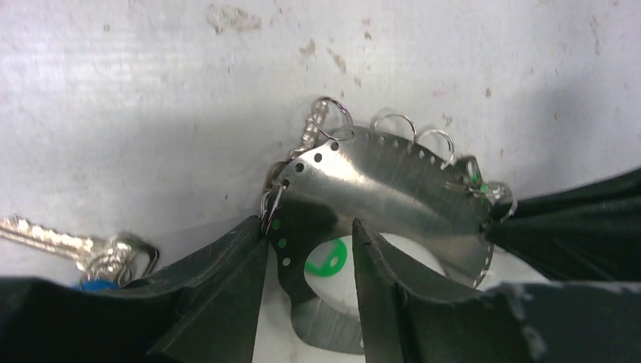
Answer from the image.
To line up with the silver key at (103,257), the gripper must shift left.
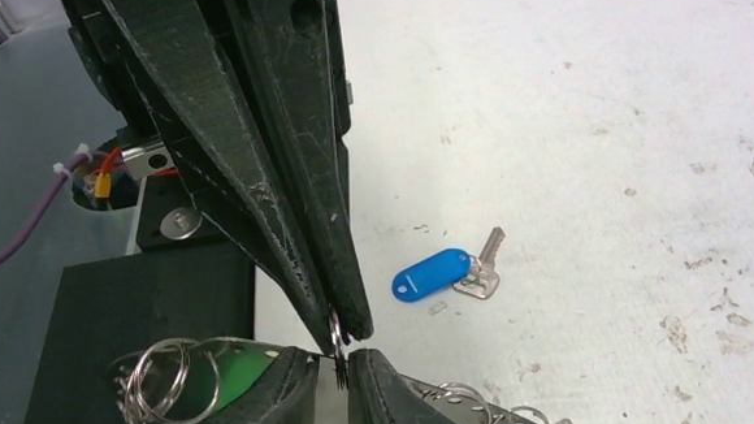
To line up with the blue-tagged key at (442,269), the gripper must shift right.
